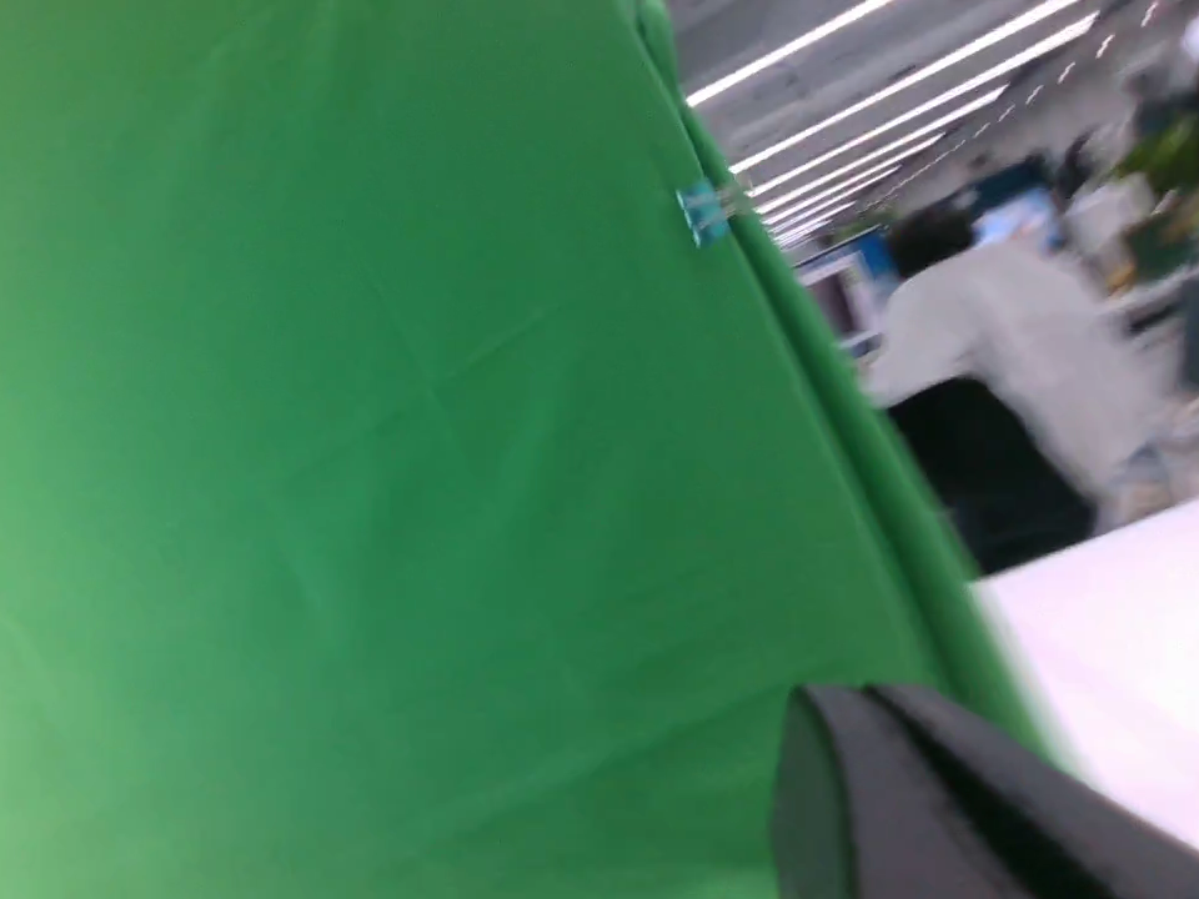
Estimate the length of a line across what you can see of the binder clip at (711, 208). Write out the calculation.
Real size ≈ 2.8 cm
Opposite edges: (686, 220), (743, 194)
Apparent size = √((743 - 686)² + (220 - 194)²) = 63 px
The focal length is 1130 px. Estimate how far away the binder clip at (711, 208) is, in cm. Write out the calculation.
Distance from the camera = focal length · real size / apparent size = 1130 · 2.8 / 63 = 50.2 cm
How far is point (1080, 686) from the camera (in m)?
0.926
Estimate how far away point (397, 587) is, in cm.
54.4
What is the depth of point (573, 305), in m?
0.521
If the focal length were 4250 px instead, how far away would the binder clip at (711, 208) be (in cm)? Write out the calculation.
Distance from the camera = focal length · real size / apparent size = 4250 · 2.8 / 63 = 188.9 cm
